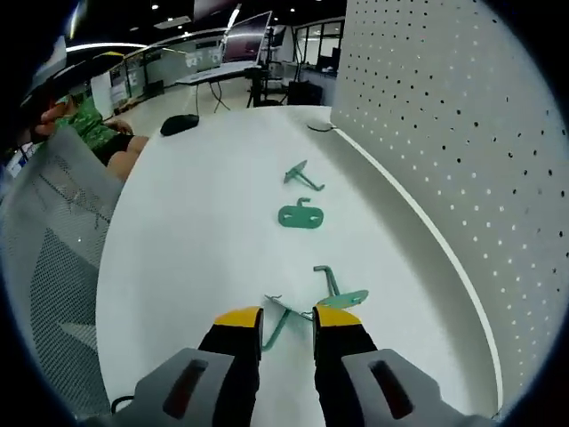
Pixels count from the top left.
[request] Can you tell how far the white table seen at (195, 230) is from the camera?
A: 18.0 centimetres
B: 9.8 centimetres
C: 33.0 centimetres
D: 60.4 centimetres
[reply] A
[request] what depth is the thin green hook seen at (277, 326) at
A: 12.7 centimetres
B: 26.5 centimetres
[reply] A
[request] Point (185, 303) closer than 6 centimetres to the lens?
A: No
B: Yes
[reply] A
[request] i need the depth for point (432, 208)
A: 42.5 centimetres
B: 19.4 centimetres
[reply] B
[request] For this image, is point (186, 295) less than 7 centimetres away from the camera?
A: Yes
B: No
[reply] B
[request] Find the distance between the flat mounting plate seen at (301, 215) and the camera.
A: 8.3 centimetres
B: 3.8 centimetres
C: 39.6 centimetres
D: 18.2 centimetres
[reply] D
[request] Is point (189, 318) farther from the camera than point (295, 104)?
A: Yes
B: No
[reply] B
